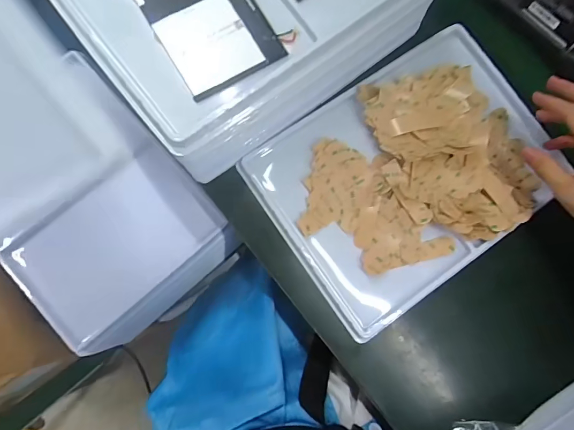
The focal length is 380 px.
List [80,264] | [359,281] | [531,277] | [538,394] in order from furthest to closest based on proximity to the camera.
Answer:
[80,264] > [538,394] > [531,277] > [359,281]

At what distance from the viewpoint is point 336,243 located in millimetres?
414

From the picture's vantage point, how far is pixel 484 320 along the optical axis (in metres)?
0.593

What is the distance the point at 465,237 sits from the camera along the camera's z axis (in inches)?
15.97

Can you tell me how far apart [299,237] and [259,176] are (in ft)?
0.275

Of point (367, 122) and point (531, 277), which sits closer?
point (367, 122)

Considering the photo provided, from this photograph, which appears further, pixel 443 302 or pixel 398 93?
pixel 443 302

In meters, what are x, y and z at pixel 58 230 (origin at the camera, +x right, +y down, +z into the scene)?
(-0.368, 0.026, 0.642)

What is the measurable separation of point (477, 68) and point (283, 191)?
290 mm

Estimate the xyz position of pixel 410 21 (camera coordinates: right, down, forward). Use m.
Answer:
(0.144, -0.224, 0.431)

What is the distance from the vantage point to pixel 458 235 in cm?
40.8

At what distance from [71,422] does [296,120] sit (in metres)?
1.060

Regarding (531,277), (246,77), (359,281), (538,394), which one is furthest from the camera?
(538,394)

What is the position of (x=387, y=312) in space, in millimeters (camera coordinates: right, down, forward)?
(111, 107, 402)

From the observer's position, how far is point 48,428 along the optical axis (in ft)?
3.310

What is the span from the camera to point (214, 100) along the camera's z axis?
33.5 centimetres

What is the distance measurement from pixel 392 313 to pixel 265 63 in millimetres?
284

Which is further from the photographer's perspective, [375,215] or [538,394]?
[538,394]

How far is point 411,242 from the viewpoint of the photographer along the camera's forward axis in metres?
0.415

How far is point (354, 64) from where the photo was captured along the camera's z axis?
0.413 m

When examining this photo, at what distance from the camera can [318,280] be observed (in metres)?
0.407

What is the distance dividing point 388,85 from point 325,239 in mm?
191

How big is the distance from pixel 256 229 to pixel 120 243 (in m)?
0.365
